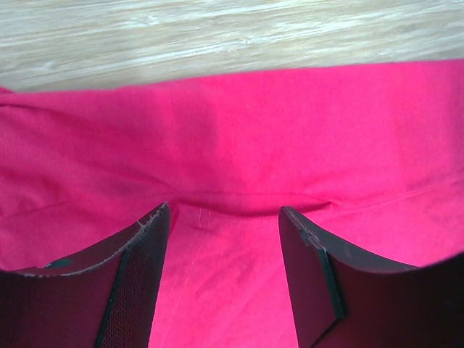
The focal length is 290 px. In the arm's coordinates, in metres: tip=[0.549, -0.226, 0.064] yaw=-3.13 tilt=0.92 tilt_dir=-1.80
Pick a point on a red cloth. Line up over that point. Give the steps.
Red cloth: at (357, 146)
Where the gripper would land: (208, 203)
Gap right in the image ~ 0.121 m
Gap up in the image ~ 0.042 m
Image right, in the arm's axes = (cos(yaw), sin(yaw)) = (cos(-3.13), sin(-3.13)) = (-1.000, -0.012)
Image up, in the arm's axes = (-sin(yaw), cos(yaw)) = (0.012, -1.000)
Move = gap right * image right + gap up * image up = 0.121 * (-1.000, -0.012) + 0.042 * (0.012, -1.000) = (-0.120, -0.043) m
New position = tip + move = (0.549, -0.226) + (-0.120, -0.043) = (0.429, -0.269) m
Distance to move = sqrt((-0.120)**2 + (-0.043)**2) = 0.127 m
Lined up before the move (within 0.02 m)? 0.127 >= 0.02, so no
